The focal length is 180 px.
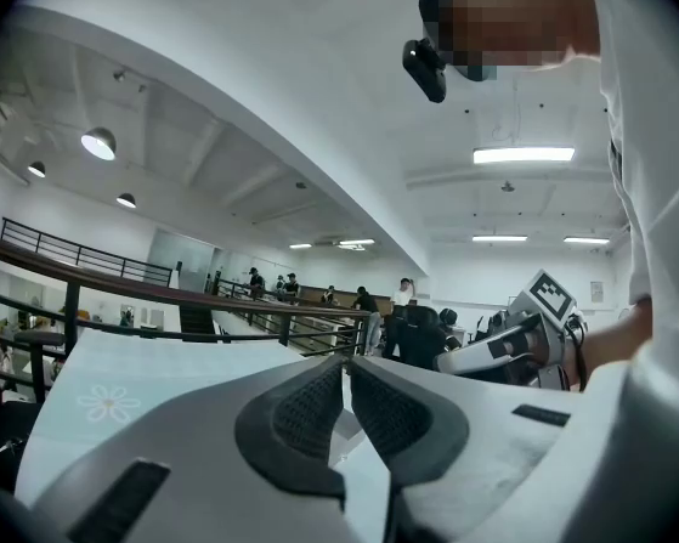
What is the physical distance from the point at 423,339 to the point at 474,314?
439.4 cm

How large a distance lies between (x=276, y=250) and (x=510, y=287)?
720.3cm

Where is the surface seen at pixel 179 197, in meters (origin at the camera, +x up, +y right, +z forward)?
(2.210, -4.902, 4.342)

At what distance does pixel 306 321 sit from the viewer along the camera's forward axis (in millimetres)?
3581

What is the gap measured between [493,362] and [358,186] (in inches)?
83.17

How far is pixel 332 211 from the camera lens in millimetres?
4955

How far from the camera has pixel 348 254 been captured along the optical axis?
600.9cm

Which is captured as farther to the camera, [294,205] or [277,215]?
[277,215]

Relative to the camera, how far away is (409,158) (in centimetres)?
277.1

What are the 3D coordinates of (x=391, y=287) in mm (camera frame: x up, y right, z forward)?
(-483, 1572, 5396)

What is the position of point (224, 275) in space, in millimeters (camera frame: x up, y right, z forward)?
(-134, -3672, 5337)

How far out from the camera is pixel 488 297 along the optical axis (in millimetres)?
4182

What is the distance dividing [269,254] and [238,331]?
2783 mm

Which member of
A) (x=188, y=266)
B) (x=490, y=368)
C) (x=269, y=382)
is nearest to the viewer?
(x=269, y=382)

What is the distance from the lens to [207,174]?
3946mm

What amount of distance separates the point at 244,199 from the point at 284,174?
2.10m

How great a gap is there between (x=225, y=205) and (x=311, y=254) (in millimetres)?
3478

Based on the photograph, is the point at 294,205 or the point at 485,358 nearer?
the point at 485,358

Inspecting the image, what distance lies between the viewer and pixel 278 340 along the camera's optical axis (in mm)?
1319

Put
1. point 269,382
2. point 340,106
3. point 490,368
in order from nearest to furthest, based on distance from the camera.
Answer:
point 269,382, point 490,368, point 340,106

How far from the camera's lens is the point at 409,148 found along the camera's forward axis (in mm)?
2570

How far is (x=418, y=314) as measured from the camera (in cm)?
139.6

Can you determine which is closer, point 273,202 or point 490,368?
point 490,368
